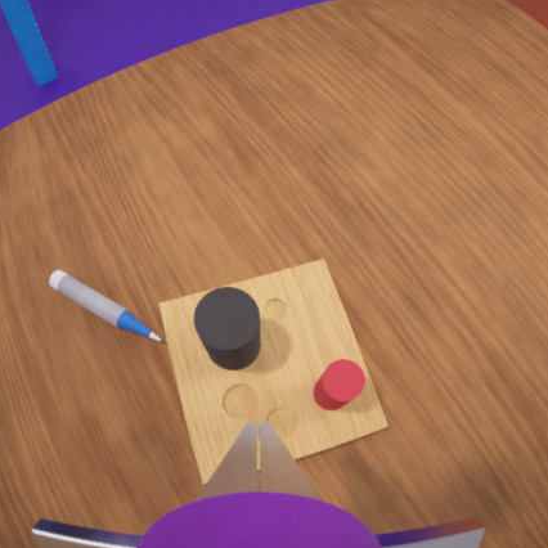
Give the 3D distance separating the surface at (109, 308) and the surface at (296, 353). 15.5 cm.
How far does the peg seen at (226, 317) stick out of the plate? 6.4 cm.
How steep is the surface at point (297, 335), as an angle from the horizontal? 0°.
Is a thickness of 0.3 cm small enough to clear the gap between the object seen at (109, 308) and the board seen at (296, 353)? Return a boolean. True
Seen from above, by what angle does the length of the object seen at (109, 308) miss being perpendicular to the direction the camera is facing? 26°.
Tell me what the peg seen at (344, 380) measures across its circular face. 2.8 cm.
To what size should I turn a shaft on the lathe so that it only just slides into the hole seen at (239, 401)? 2.7 cm.
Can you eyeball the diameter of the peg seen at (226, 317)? 4.2 cm.
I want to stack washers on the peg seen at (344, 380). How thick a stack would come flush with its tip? 5.3 cm.
